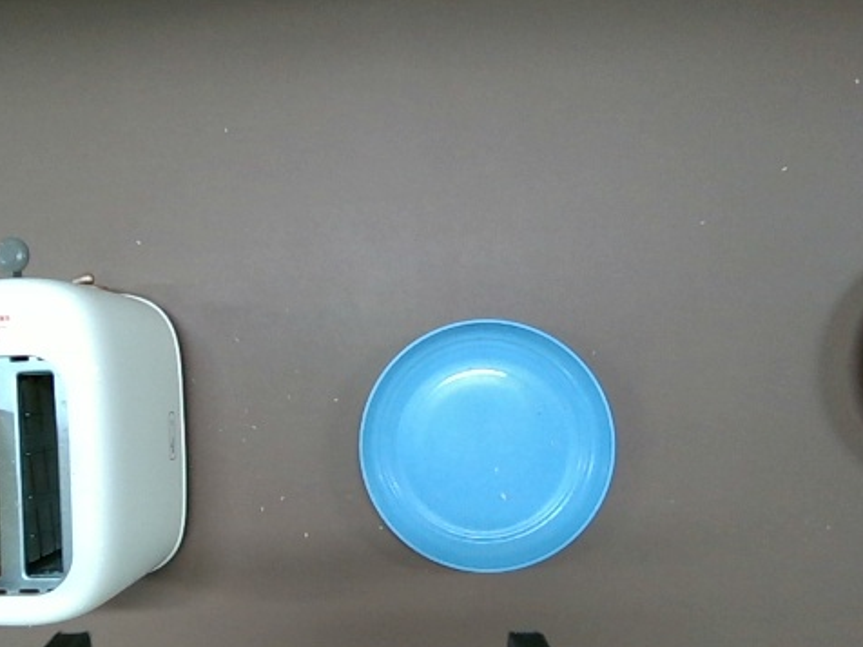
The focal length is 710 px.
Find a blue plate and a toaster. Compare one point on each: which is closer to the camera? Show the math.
Blue plate: pixel (488, 426), depth ~ 56.5 cm
Toaster: pixel (73, 359), depth ~ 43.8 cm
Depths: 43.8 < 56.5
Closer to the camera: toaster
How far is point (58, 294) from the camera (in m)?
0.443
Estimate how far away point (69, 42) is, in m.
0.603
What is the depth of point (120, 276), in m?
0.600
